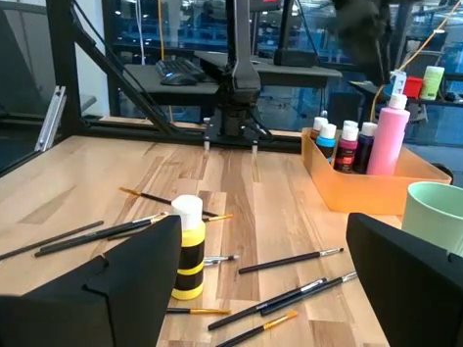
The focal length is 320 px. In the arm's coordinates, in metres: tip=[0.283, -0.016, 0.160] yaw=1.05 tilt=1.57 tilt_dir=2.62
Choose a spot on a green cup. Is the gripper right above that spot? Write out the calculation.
Green cup: at (439, 220)
Where the gripper would land: below the picture
Offset right in the picture ≈ 0.178 m
Offset up in the picture ≈ 0.160 m
Picture right, in the arm's axes = (cos(yaw), sin(yaw)) = (cos(1.05), sin(1.05)) = (0.498, 0.867)
Picture up, in the arm's axes = (-sin(yaw), cos(yaw)) = (-0.867, 0.498)
Move = offset right × picture right + offset up × picture up = 0.178 × (0.498, 0.867) + 0.160 × (-0.867, 0.498) = (-0.050, 0.234) m
New position = tip + move = (0.283, -0.016) + (-0.050, 0.234) = (0.233, 0.218) m
Distance to move = √((-0.050)² + 0.234²) = 0.239 m
Lined up (within 0.02 m)? 0.239 ≥ 0.02, so no
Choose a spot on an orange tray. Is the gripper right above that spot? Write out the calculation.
Orange tray: at (354, 193)
Where the gripper would land: below the picture
Offset right in the picture ≈ 0.169 m
Offset up in the picture ≈ 0.336 m
Picture right, in the arm's axes = (cos(yaw), sin(yaw)) = (cos(1.05), sin(1.05)) = (0.498, 0.867)
Picture up, in the arm's axes = (-sin(yaw), cos(yaw)) = (-0.867, 0.498)
Move = offset right × picture right + offset up × picture up = 0.169 × (0.498, 0.867) + 0.336 × (-0.867, 0.498) = (-0.207, 0.314) m
New position = tip + move = (0.283, -0.016) + (-0.207, 0.314) = (0.076, 0.298) m
Distance to move = √((-0.207)² + 0.314²) = 0.376 m
Lined up (within 0.02 m)? 0.376 ≥ 0.02, so no
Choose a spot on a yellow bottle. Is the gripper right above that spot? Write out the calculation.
Yellow bottle: at (187, 205)
Where the gripper would land: below the picture
Offset right in the picture ≈ -0.051 m
Offset up in the picture ≈ 0.151 m
Picture right, in the arm's axes = (cos(yaw), sin(yaw)) = (cos(1.05), sin(1.05)) = (0.498, 0.867)
Picture up, in the arm's axes = (-sin(yaw), cos(yaw)) = (-0.867, 0.498)
Move = offset right × picture right + offset up × picture up = -0.051 × (0.498, 0.867) + 0.151 × (-0.867, 0.498) = (-0.156, 0.031) m
New position = tip + move = (0.283, -0.016) + (-0.156, 0.031) = (0.127, 0.015) m
Distance to move = √((-0.156)² + 0.031²) = 0.159 m
Lined up (within 0.02 m)? 0.159 ≥ 0.02, so no
